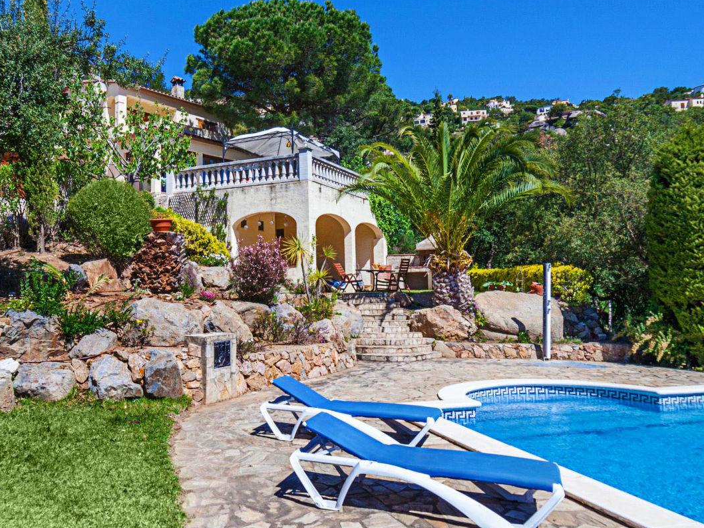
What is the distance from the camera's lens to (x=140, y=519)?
4.60 meters

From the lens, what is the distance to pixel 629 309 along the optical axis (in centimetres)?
1583

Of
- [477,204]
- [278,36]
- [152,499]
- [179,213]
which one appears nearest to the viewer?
[152,499]

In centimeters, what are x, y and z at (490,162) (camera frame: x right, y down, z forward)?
(381, -301, 1637)

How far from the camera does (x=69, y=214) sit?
39.1ft

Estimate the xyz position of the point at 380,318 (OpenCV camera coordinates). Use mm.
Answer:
(625, 1508, 15565)

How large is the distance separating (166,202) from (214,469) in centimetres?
1559

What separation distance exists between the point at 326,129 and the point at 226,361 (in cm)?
2346

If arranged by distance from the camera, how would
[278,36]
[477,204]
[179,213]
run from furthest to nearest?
[278,36] > [179,213] > [477,204]

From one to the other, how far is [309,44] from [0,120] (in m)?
22.4

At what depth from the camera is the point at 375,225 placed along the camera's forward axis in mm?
23701

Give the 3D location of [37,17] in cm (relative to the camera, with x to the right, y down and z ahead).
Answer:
(-589, -462, 894)

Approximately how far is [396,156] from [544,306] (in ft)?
19.8

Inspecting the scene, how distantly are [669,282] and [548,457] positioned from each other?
292 inches

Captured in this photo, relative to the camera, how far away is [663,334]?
14.0 meters

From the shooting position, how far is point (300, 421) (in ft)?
22.0

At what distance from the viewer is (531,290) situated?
61.8 feet

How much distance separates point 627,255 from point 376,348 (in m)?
7.33

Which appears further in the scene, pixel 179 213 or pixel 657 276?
pixel 179 213

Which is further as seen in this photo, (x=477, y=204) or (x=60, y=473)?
(x=477, y=204)

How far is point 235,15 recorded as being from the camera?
1124 inches

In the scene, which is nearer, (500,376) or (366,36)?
(500,376)

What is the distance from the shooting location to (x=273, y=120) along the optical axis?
29080 mm
